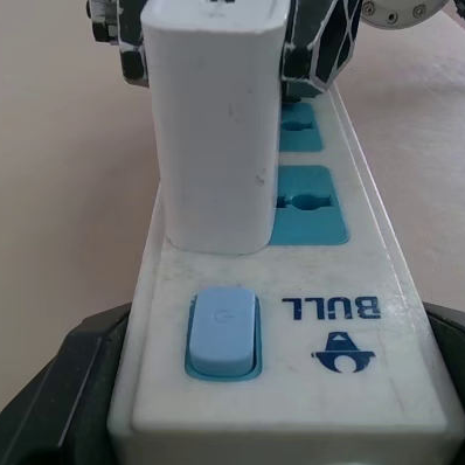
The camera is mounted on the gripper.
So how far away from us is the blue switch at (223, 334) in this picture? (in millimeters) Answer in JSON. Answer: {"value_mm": 80}
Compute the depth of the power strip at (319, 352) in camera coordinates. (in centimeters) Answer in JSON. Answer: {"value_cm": 8.1}
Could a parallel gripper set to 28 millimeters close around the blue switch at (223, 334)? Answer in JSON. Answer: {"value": true}
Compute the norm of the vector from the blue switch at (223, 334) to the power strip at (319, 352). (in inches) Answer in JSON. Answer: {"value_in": 0.7}
